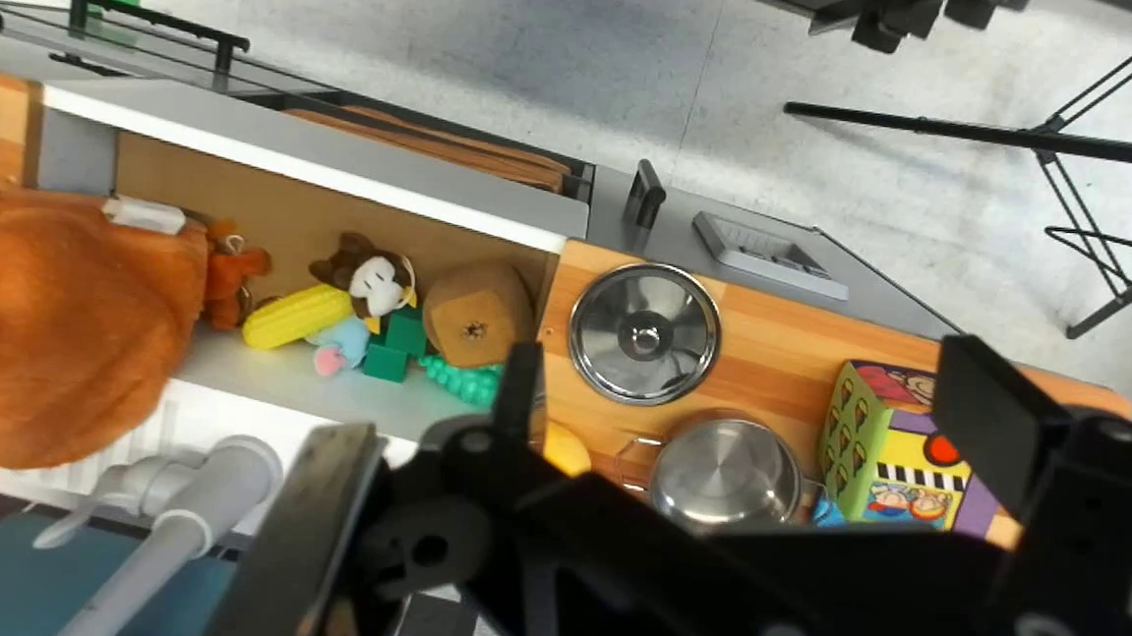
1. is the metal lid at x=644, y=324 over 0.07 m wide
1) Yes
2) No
1
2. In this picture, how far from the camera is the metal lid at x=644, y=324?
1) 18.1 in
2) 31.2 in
1
